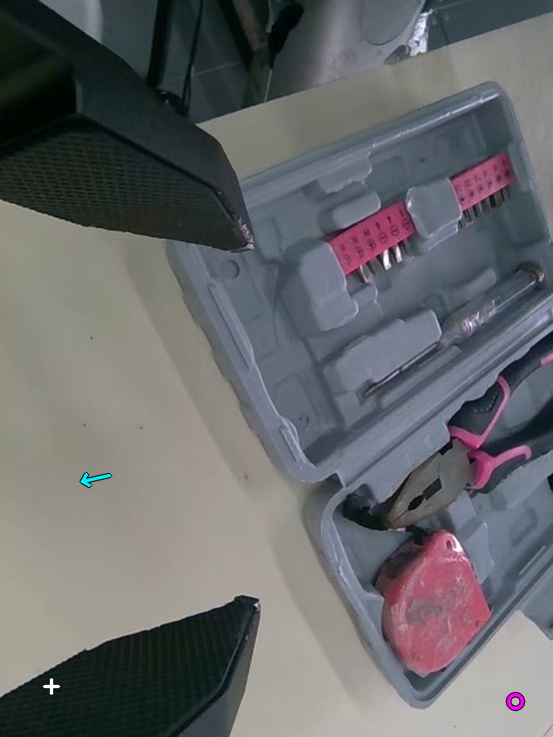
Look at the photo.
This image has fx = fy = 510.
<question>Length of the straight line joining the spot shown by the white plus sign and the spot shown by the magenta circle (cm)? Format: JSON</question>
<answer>{"result_cm": 33}</answer>
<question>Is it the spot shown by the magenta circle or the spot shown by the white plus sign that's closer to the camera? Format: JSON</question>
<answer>{"result": "spot shown by the white plus sign"}</answer>
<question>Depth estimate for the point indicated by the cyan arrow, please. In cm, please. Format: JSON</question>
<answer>{"result_cm": 19}</answer>
